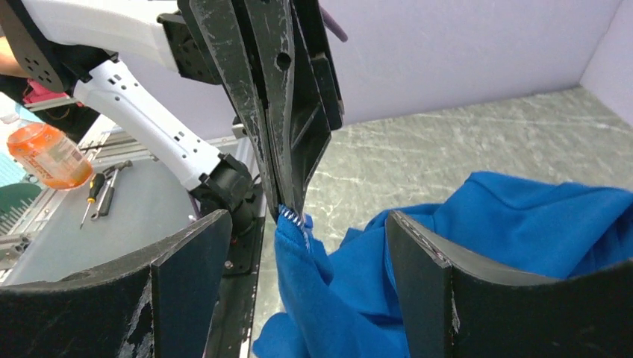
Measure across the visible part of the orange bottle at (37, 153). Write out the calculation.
True size: about 10.6 cm
Edge pixels: (24, 166), (60, 131)
Size in the image = sqrt((60 - 24)^2 + (166 - 131)^2) = 50 px
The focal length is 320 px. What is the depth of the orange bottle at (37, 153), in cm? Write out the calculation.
Depth = focal length * true size / size in the image = 320 * 10.6 / 50 = 67.8 cm
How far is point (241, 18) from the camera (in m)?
0.161
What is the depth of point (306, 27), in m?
0.187
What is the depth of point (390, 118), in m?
0.753
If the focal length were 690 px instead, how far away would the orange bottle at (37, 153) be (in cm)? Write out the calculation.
Depth = focal length * true size / size in the image = 690 * 10.6 / 50 = 146.3 cm
